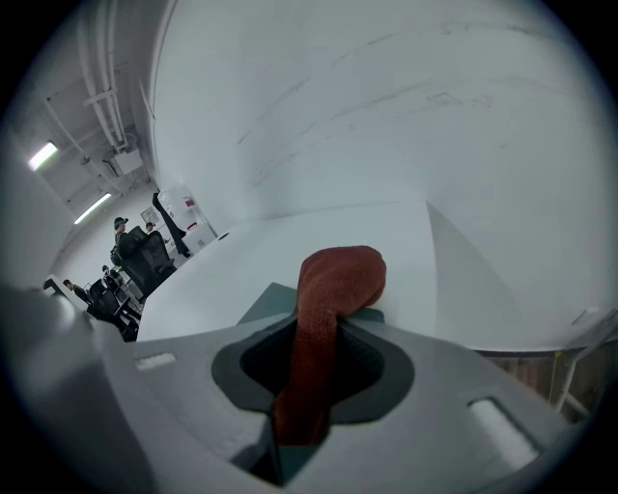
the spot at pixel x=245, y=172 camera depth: 50.7 centimeters
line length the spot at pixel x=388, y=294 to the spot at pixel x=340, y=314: 7.5 centimeters
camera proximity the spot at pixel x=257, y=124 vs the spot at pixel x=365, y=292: the spot at pixel x=365, y=292
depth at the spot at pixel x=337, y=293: 9.6 centimeters
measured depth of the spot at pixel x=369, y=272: 10.6 centimeters
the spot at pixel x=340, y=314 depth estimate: 9.2 centimeters
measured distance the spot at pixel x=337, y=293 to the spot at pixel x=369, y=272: 3.1 centimeters
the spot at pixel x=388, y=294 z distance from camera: 13.6 centimeters
